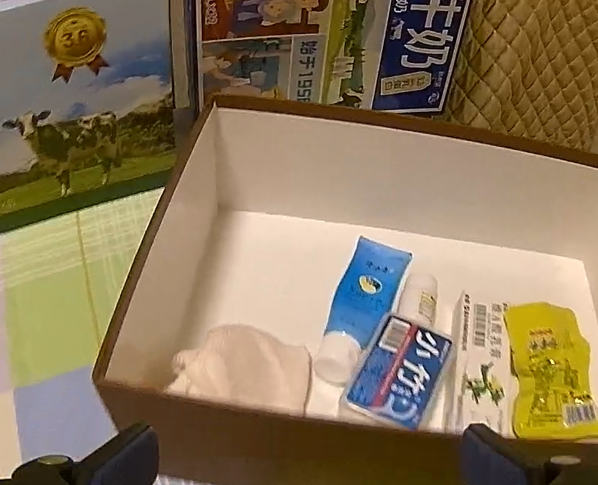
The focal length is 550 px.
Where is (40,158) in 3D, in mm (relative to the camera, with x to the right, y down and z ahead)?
(-211, -73, 416)

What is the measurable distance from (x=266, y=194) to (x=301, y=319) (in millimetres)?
117

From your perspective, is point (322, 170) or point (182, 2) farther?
point (182, 2)

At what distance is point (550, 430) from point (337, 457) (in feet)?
0.59

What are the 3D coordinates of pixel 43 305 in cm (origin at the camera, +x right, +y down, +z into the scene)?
(-19.9, 4.5, 39.7)

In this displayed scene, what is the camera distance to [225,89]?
52.1 cm

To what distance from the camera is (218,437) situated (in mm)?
251

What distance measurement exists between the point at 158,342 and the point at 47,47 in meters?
0.23

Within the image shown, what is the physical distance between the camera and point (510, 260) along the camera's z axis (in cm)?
46.2

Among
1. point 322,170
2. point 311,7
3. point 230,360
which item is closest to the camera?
point 230,360

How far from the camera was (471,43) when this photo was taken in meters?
0.63

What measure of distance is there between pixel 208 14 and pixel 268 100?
13.0 cm

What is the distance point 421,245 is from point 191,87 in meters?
0.26

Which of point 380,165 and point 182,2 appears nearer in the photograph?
point 380,165

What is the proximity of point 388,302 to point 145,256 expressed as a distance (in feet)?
0.63

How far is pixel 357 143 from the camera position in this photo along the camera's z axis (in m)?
0.41

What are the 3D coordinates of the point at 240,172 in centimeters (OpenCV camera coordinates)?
(-4.8, -5.8, 45.0)

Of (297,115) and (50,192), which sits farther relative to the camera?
(50,192)

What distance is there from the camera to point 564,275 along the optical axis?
1.488ft

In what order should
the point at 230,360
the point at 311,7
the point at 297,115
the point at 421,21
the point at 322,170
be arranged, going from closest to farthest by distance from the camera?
the point at 230,360 < the point at 297,115 < the point at 322,170 < the point at 311,7 < the point at 421,21

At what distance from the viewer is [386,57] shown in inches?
21.28

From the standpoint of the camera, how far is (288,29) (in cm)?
49.1

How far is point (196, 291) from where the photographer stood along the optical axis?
1.353ft
